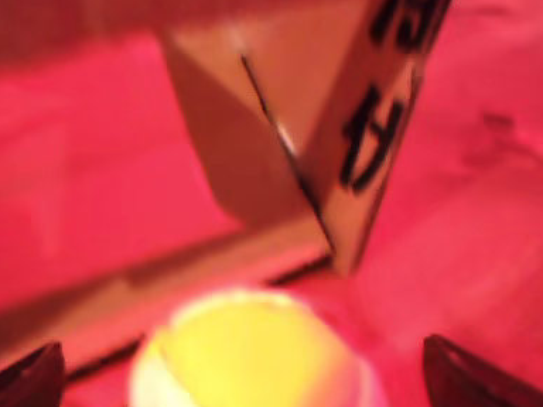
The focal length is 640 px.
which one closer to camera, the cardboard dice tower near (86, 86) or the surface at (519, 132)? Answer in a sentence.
When the cardboard dice tower near (86, 86) and the surface at (519, 132) are compared by distance to the camera, the closer is the cardboard dice tower near (86, 86).

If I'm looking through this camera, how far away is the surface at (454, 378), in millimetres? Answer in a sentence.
Along the camera's viewing axis, the surface at (454, 378) is 113 millimetres out.

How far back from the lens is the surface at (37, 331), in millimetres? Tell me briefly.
The surface at (37, 331) is at a depth of 163 millimetres.

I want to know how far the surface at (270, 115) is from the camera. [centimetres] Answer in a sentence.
The surface at (270, 115) has a depth from the camera of 21.4 centimetres.

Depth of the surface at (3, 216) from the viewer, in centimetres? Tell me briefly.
The surface at (3, 216) is at a depth of 16.8 centimetres.

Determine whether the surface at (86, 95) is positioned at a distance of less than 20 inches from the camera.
Yes.

